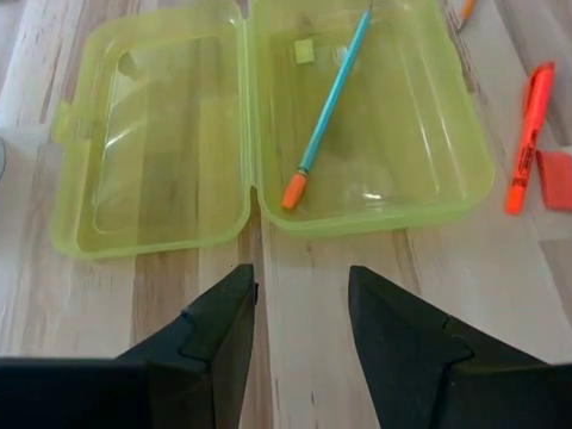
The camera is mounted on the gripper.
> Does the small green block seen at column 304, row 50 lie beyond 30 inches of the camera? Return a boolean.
False
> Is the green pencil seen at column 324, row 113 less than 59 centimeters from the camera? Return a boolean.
True
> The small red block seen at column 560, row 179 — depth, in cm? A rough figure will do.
27 centimeters.
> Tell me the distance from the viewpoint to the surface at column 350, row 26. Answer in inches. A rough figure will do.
13 inches.
